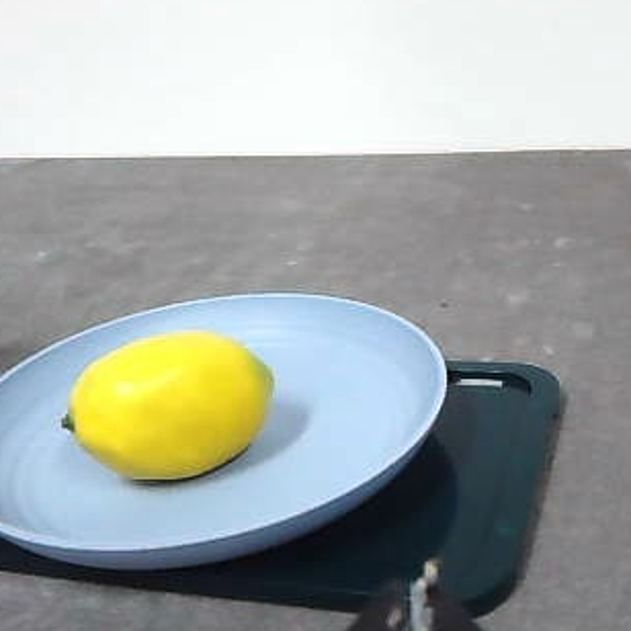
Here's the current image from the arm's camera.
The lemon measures 7.3 cm across.
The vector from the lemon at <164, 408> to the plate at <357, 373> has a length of 10.3 cm.
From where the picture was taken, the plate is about 41.5 cm away.
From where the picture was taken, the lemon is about 33.8 cm away.
